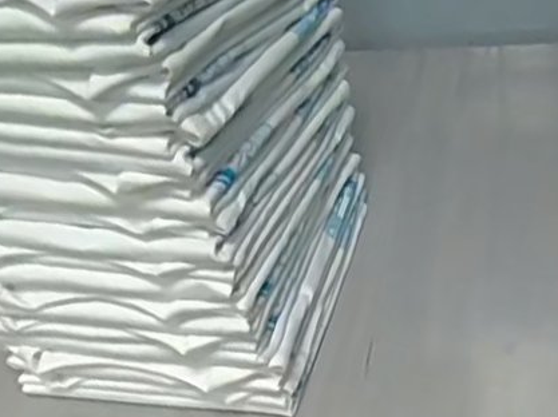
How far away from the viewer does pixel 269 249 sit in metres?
0.553

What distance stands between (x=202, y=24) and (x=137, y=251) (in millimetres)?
151

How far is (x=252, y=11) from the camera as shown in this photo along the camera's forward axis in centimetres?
51.0

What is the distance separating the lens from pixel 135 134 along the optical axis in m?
0.456

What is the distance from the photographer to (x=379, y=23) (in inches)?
47.19

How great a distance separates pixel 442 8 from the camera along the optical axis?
109.7 centimetres

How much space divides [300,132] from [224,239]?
14.3 cm

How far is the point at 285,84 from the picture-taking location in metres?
0.577

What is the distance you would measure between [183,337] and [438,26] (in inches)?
29.29

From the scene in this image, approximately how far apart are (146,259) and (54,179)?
0.076m

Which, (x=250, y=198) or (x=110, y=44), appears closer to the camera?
(x=110, y=44)

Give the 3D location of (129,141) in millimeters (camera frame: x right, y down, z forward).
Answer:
(-85, -39, 462)

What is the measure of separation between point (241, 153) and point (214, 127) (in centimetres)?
5.5

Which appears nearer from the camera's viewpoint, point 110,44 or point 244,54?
point 110,44

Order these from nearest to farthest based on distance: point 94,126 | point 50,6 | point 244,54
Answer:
point 50,6, point 94,126, point 244,54

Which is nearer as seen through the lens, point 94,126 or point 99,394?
point 94,126

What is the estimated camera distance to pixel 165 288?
0.524 m

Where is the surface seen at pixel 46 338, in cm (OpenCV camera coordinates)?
(-16.9, 9.4, 60.0)

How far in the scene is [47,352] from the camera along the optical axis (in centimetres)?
61.2

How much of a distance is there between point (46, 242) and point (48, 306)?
0.057 metres

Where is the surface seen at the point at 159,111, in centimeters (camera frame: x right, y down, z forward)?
(-6.4, -5.3, 43.7)

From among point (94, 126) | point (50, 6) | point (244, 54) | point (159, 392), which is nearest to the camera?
point (50, 6)

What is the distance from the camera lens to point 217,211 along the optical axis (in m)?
0.487
